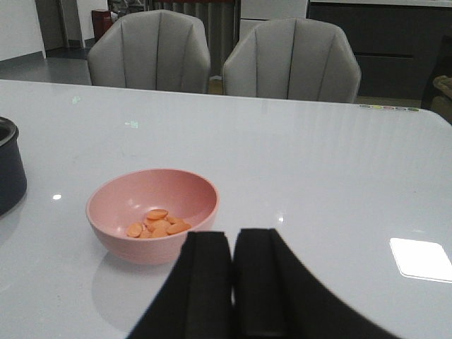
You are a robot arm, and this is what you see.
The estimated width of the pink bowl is 123 millimetres.
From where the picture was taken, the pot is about 426 millimetres away.
